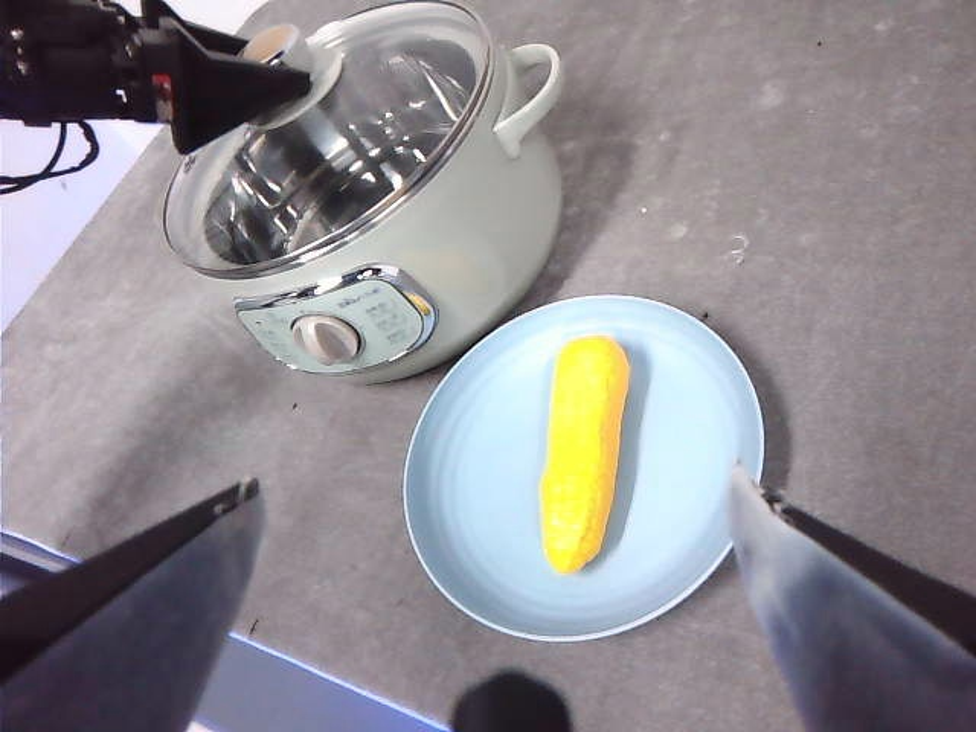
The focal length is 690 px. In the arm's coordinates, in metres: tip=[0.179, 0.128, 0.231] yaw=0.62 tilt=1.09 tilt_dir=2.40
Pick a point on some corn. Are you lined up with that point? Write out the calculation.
Corn: pixel (590, 377)
Going straight down, the gripper lands at: (691, 729)
Error right in the picture ≈ -0.017 m
Error up in the picture ≈ 0.160 m
Picture right, in the arm's axes = (cos(yaw), sin(yaw)) = (cos(0.62), sin(0.62)) = (0.814, 0.581)
Picture up, in the arm's axes = (-sin(yaw), cos(yaw)) = (-0.581, 0.814)
Move = error right * picture right + error up * picture up = -0.017 * (0.814, 0.581) + 0.160 * (-0.581, 0.814) = (-0.107, 0.120) m
Goal = tip + move = (0.179, 0.128) + (-0.107, 0.120) = (0.072, 0.248) m
Distance to move = sqrt((-0.107)^2 + 0.120^2) = 0.161 m
Lined up (within 0.02 m)? 0.161 >= 0.02, so no
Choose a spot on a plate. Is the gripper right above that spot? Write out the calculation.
Plate: pixel (693, 420)
Going straight down, the gripper lands at: (691, 729)
Error right in the picture ≈ 0.028 m
Error up in the picture ≈ 0.143 m
Picture right, in the arm's axes = (cos(yaw), sin(yaw)) = (cos(0.62), sin(0.62)) = (0.814, 0.581)
Picture up, in the arm's axes = (-sin(yaw), cos(yaw)) = (-0.581, 0.814)
Move = error right * picture right + error up * picture up = 0.028 * (0.814, 0.581) + 0.143 * (-0.581, 0.814) = (-0.060, 0.133) m
Goal = tip + move = (0.179, 0.128) + (-0.060, 0.133) = (0.119, 0.261) m
Distance to move = sqrt((-0.060)^2 + 0.133^2) = 0.146 m
Lined up (within 0.02 m)? 0.146 >= 0.02, so no
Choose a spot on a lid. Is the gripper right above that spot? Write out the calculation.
Lid: pixel (266, 199)
Going straight down, the gripper lands at: (691, 729)
Error right in the picture ≈ -0.232 m
Error up in the picture ≈ 0.346 m
Picture right, in the arm's axes = (cos(yaw), sin(yaw)) = (cos(0.62), sin(0.62)) = (0.814, 0.581)
Picture up, in the arm's axes = (-sin(yaw), cos(yaw)) = (-0.581, 0.814)
Move = error right * picture right + error up * picture up = -0.232 * (0.814, 0.581) + 0.346 * (-0.581, 0.814) = (-0.390, 0.147) m
Goal = tip + move = (0.179, 0.128) + (-0.390, 0.147) = (-0.211, 0.275) m
Distance to move = sqrt((-0.390)^2 + 0.147^2) = 0.417 m
Lined up (within 0.02 m)? 0.417 >= 0.02, so no
